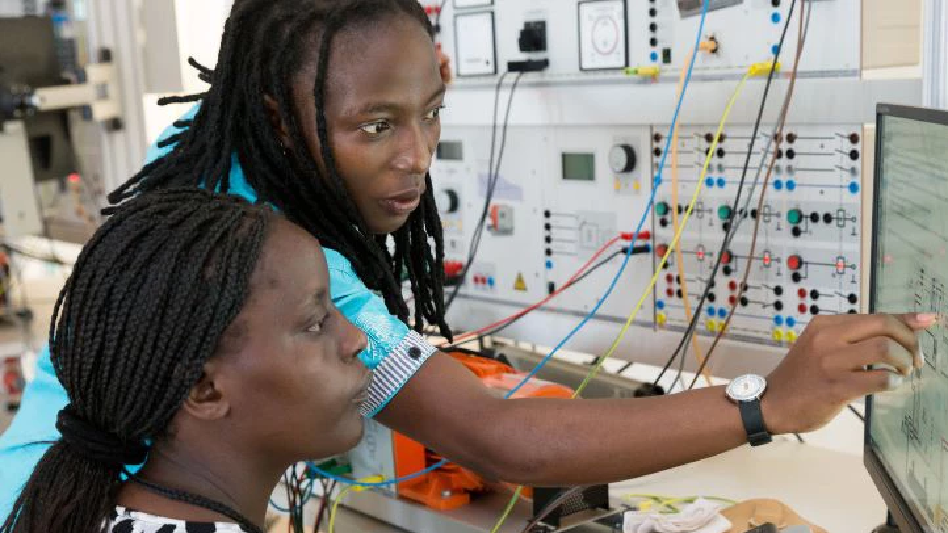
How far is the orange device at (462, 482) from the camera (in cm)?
170.1
